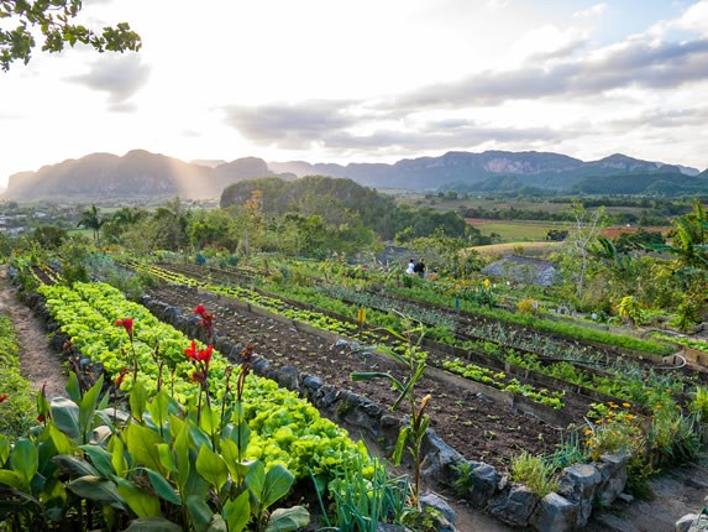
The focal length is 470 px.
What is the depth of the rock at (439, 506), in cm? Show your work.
Opposite edges: (420, 495), (455, 516)
Actual size ≈ 31.6 cm
Size in the image = sqrt((455 - 420)^2 + (516 - 495)^2) = 41 px
Depth = focal length * actual size / size in the image = 470 * 31.6 / 41 = 362.2 cm
